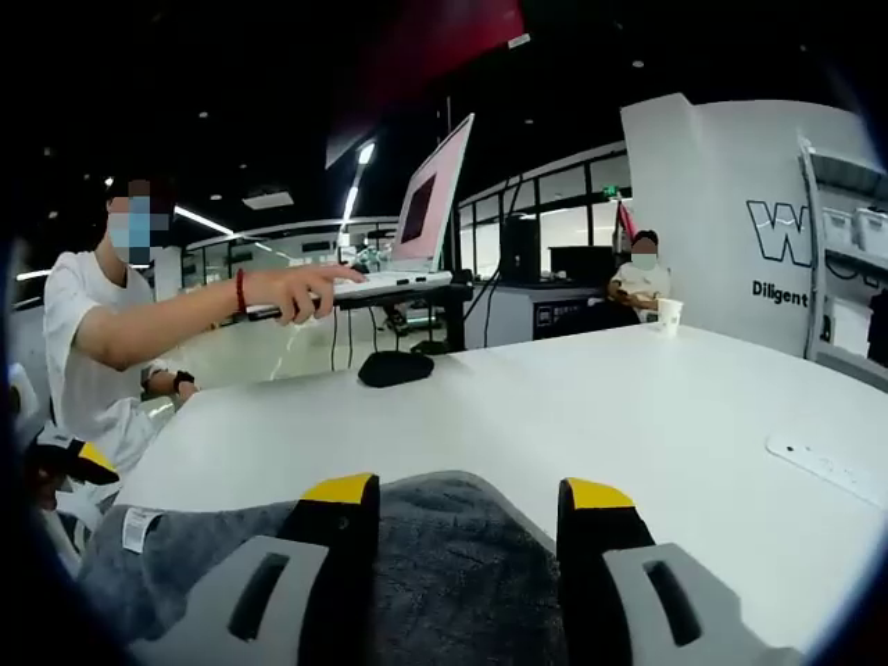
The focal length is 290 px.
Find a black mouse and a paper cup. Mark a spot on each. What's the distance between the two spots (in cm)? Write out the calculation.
Black mouse: at (397, 368), depth: about 36.9 cm
Paper cup: at (670, 312), depth: about 59.3 cm
Offset across the image: about 61.9 cm
Depth offset = 59.3 - 36.9 = 22.4 cm
Total distance = sqrt(offset across the image^2 + depth offset^2) = sqrt(61.9^2 + 22.4^2) = 65.8 cm
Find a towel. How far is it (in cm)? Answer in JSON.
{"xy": [459, 583], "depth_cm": 10.4}
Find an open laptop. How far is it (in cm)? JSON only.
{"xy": [418, 222], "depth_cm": 47.6}
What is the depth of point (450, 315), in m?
0.564
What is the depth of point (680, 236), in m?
1.802
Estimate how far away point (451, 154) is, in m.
0.375
